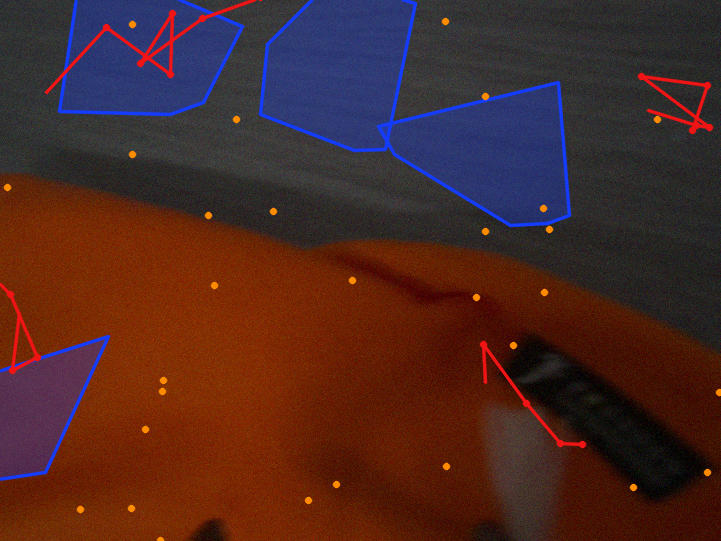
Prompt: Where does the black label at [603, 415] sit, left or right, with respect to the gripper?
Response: With the gripper as reference, the black label at [603, 415] sits to the right.

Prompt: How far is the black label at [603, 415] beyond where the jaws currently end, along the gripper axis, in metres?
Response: Moving straight along its axis, the tool tip reaches the level of the black label at [603, 415] after 0.007 m.

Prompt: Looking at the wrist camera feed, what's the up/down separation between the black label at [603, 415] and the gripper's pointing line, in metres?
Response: Viewed through the wrist-mounted camera, the black label at [603, 415] is displaced vertically from the gripper's boresight by 0.028 m up.

